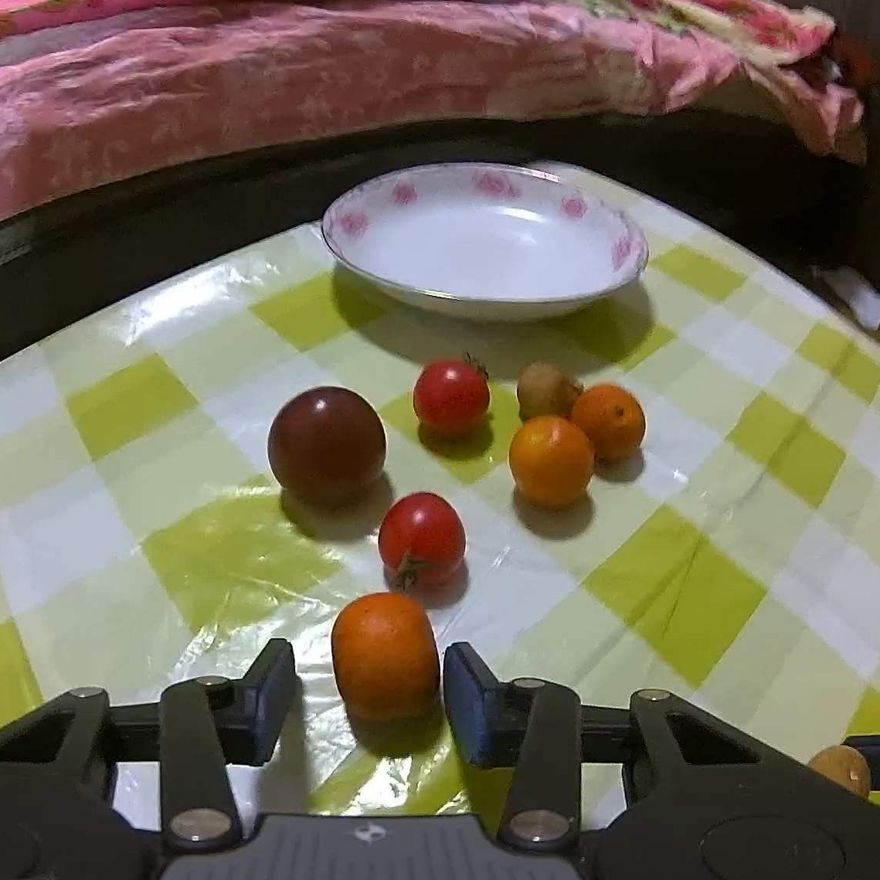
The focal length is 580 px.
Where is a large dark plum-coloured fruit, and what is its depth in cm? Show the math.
Pixel: (327, 446)
Opposite edges: (326, 386), (326, 511)
Span in pixels = 511 - 386 = 125 px
Actual span ~ 4.4 cm
Distance = focal length * actual span / span in pixels = 580 * 4.4 / 125 = 20.4 cm
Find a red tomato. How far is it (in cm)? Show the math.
Pixel: (423, 542)
Opposite edges: (419, 492), (424, 583)
Span in pixels = sqrt((424 - 419)**2 + (583 - 492)**2) = 91 px
Actual span ~ 2.9 cm
Distance = focal length * actual span / span in pixels = 580 * 2.9 / 91 = 18.5 cm
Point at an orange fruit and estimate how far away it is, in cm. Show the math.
Pixel: (385, 657)
Opposite edges: (372, 593), (396, 719)
Span in pixels = sqrt((396 - 372)**2 + (719 - 593)**2) = 128 px
Actual span ~ 3.5 cm
Distance = focal length * actual span / span in pixels = 580 * 3.5 / 128 = 15.9 cm
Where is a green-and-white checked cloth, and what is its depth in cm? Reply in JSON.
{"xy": [71, 479], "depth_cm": 23.0}
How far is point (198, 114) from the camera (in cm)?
27.8
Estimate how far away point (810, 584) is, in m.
0.174
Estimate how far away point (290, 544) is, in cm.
20.4
